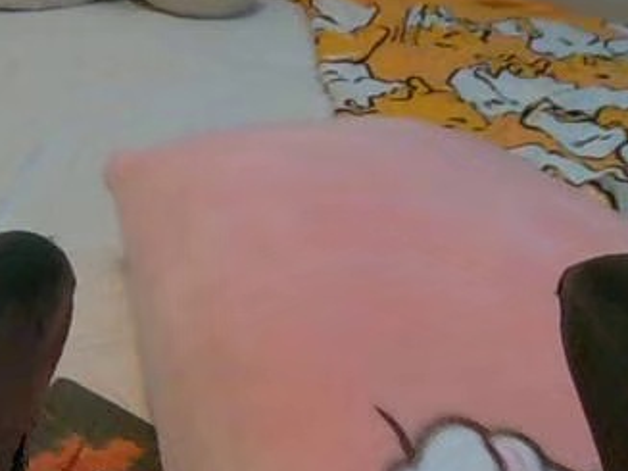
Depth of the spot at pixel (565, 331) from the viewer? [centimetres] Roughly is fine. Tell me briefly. It's about 11 centimetres away.
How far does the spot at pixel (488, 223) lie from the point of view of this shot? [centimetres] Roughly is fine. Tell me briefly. Looks like 30 centimetres.
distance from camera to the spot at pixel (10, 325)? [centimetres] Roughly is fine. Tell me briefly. It's about 8 centimetres away.
